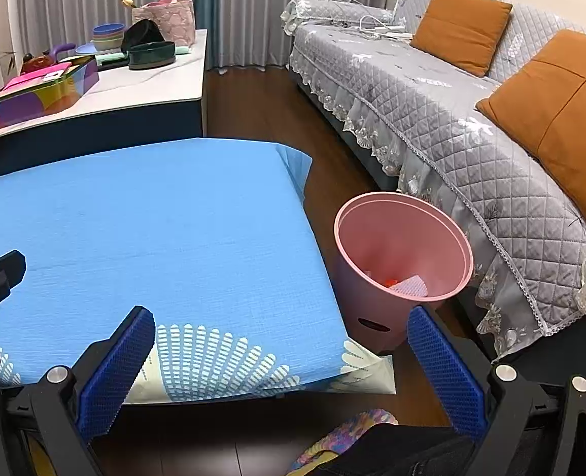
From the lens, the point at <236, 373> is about 28.0 cm away.
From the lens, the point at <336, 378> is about 30.4 cm away.
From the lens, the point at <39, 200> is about 42.4 cm away.
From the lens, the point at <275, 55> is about 212.0 cm away.
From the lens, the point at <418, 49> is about 128.2 cm away.
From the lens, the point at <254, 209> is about 45.9 cm away.
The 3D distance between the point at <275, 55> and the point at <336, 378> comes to 240.3 cm.
